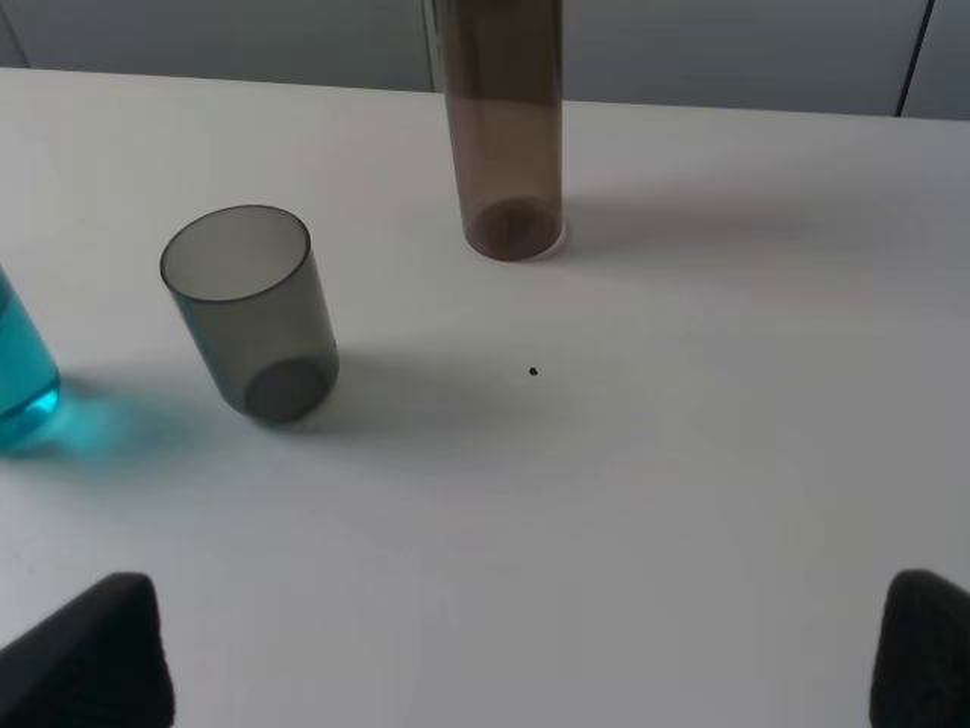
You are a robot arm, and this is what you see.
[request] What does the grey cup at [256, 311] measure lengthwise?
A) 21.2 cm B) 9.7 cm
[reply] B
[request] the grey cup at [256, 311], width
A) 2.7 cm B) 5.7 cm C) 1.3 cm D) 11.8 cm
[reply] B
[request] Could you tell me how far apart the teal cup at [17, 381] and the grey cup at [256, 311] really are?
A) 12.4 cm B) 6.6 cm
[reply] A
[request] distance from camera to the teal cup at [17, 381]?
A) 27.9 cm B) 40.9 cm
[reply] B
